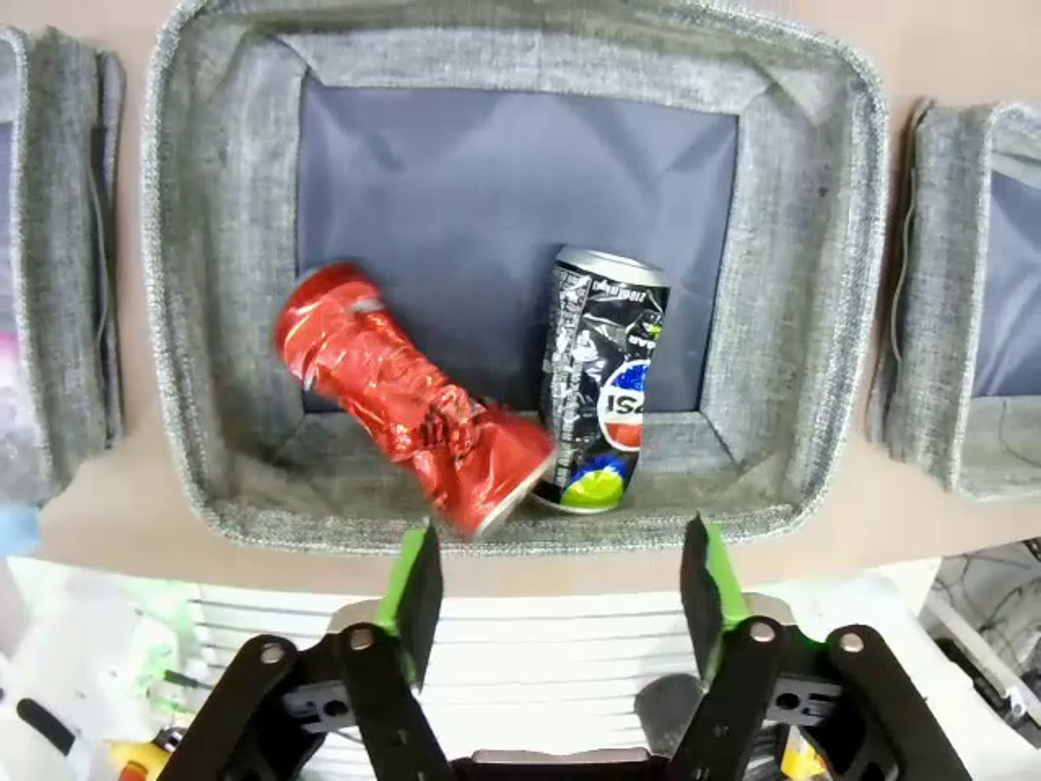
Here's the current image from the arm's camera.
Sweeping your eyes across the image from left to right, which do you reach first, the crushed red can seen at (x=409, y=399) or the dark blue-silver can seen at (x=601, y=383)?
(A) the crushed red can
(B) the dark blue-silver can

A

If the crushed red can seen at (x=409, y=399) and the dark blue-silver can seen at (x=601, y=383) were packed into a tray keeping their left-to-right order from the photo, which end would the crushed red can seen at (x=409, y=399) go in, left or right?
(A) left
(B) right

A

